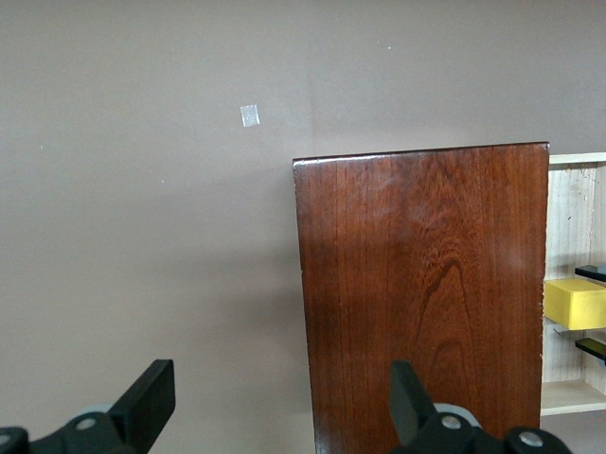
(1) Which way should the end effector shift to line up with the yellow block, left or right?
(A) left (B) right
Solution: (B) right
(2) How far to go forward till I'm level with the yellow block?
(A) 140 mm (B) 272 mm
Solution: (B) 272 mm
